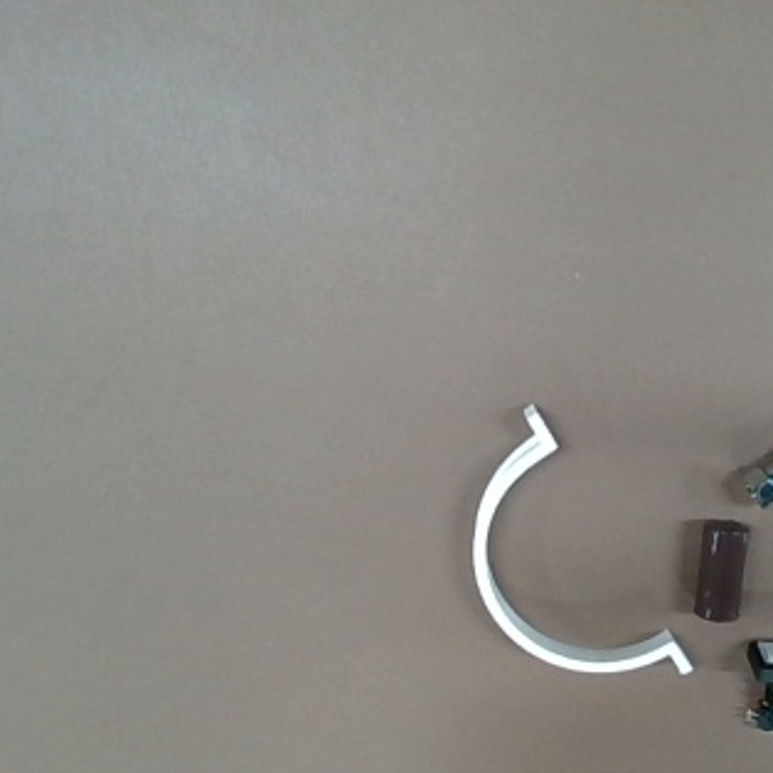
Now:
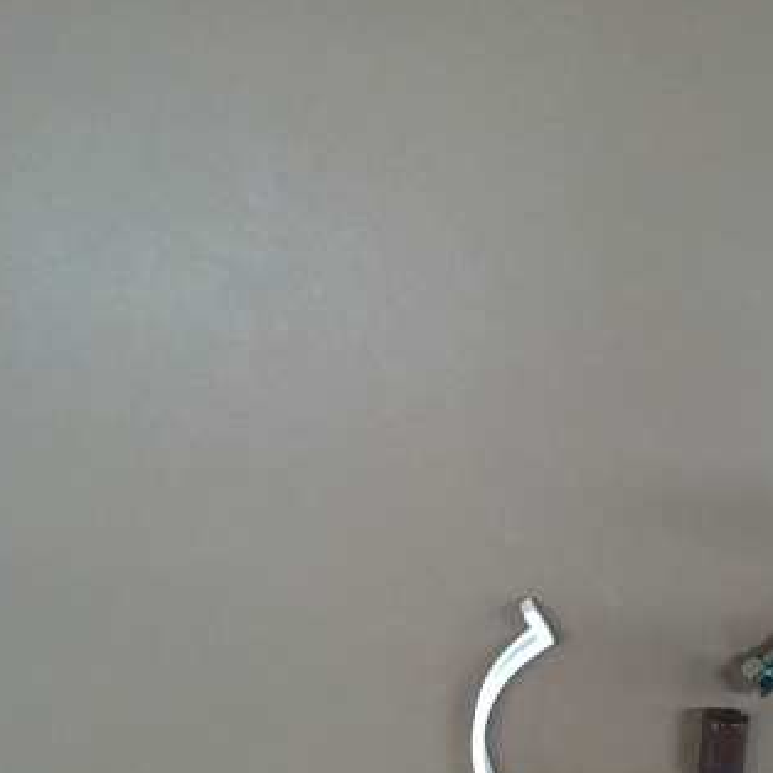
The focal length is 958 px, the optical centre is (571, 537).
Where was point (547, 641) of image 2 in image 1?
[550, 447]
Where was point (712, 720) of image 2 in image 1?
[713, 530]
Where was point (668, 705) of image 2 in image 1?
[669, 514]
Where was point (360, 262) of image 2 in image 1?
[359, 38]
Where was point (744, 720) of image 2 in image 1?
[745, 531]
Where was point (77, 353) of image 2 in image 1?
[60, 132]
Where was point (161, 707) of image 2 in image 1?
[160, 511]
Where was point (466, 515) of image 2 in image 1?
[469, 316]
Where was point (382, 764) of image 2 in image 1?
[384, 571]
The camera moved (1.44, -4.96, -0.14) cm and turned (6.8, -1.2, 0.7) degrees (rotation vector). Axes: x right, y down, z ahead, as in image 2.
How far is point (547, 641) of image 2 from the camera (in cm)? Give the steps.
Match in image 1: (550, 447)
Lens distortion: small
Corrected for the turn = (550, 447) rotated by (-6.8, 1.2, -0.7) degrees = (570, 561)
Disparity in y = 561 - 641 = -80 px
Pixels from centre = 561 - 537 = 24 px
Depth = (focal length * move down - pixels from centre * move ahead) / disparity = (958 * (-4.96) - 24 * (-0.14)) / (-80) = (-4751.68 - (-3.36)) / (-80) = -4748.32 / (-80) = 59.4 cm
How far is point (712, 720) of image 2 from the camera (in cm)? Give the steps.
Match in image 1: (713, 530)
Lens distortion: small
Corrected for the turn = (713, 530) rotated by (-6.8, 1.2, -0.7) degrees = (735, 642)
Disparity in y = 642 - 720 = -78 px
Pixels from centre = 642 - 537 = 105 px
Depth = (focal length * move down - pixels from centre * move ahead) / disparity = (958 * (-4.96) - 105 * (-0.14)) / (-78) = (-4751.68 - (-14.7)) / (-78) = -4736.98 / (-78) = 60.7 cm
